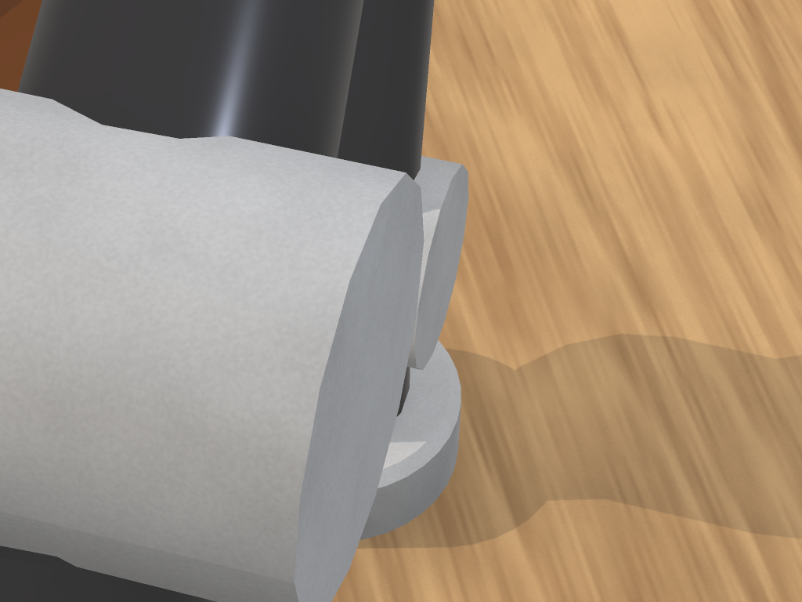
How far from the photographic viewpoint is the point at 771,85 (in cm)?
86.3

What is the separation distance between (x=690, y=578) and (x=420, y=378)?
0.115 m

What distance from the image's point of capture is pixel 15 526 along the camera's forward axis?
0.285m

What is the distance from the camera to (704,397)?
2.454 feet

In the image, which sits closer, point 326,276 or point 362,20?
point 326,276

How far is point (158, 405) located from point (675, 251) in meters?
0.548

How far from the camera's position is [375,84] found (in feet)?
1.923

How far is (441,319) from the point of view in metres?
0.666

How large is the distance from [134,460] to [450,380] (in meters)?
0.440

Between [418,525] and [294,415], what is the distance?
44.8 cm

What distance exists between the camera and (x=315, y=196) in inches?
10.95

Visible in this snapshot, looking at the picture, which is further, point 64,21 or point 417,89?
point 417,89

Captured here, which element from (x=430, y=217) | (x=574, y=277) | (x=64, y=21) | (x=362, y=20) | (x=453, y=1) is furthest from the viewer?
(x=453, y=1)

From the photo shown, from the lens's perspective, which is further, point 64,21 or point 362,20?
point 362,20

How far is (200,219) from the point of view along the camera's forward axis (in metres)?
0.275

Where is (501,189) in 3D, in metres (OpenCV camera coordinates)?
(0.040, -0.045, 0.819)

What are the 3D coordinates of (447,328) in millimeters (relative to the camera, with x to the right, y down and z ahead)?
(18, 10, 769)

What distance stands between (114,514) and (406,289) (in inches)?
2.42

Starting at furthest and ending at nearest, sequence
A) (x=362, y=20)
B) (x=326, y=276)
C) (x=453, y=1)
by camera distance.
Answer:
(x=453, y=1)
(x=362, y=20)
(x=326, y=276)

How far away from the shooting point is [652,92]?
859mm

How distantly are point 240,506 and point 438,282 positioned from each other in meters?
0.378

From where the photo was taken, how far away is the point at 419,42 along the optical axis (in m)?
0.589

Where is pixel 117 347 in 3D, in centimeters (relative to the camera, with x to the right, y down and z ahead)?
(-3.7, 0.6, 26.8)
